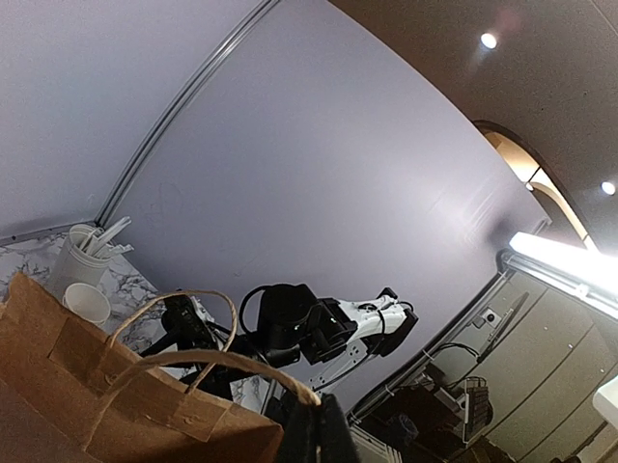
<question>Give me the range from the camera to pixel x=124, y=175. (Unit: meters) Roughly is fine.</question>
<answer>around 0.85 m</answer>
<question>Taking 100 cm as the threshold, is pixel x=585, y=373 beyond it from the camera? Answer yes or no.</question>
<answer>yes</answer>
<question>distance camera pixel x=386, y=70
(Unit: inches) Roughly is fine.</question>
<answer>around 31 in</answer>
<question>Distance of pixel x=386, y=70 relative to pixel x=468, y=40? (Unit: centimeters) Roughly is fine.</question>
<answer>around 159 cm</answer>
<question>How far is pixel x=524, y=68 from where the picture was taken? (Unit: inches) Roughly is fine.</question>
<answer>around 63 in</answer>
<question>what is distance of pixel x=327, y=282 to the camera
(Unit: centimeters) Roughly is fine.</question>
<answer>around 89 cm</answer>
